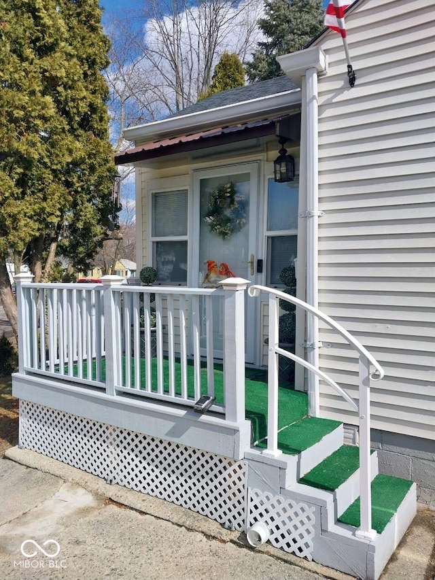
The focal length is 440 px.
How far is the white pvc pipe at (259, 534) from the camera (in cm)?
269.5
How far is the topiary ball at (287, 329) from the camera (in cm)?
407.4
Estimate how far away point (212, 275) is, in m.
5.11
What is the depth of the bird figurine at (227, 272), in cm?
500.4
